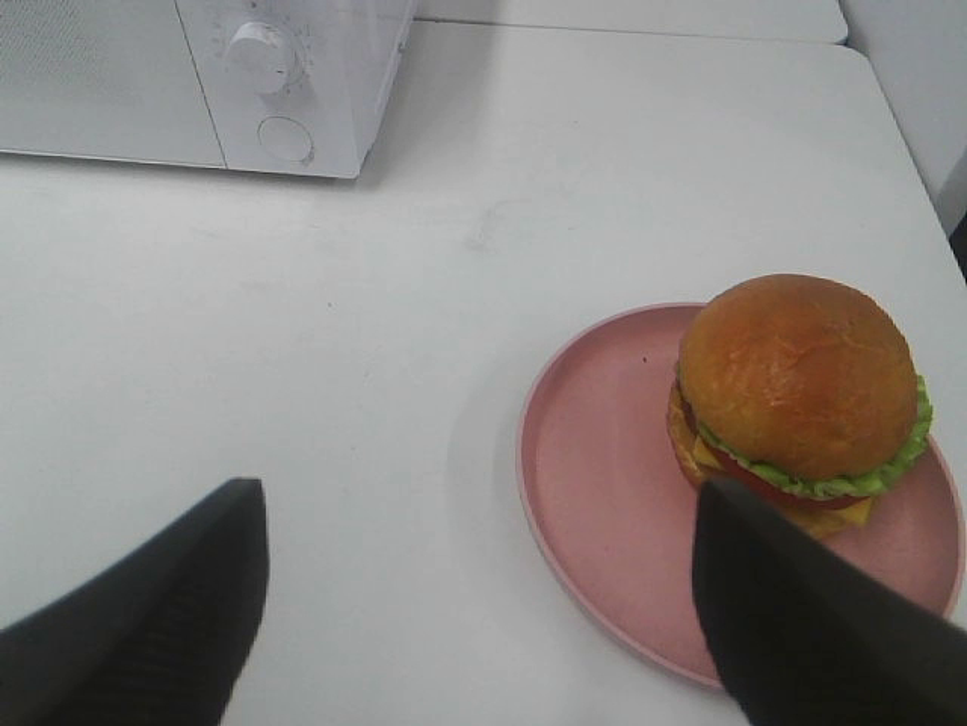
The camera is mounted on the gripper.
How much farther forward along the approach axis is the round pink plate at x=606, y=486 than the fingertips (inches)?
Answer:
8.7 inches
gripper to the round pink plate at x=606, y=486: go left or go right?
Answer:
right
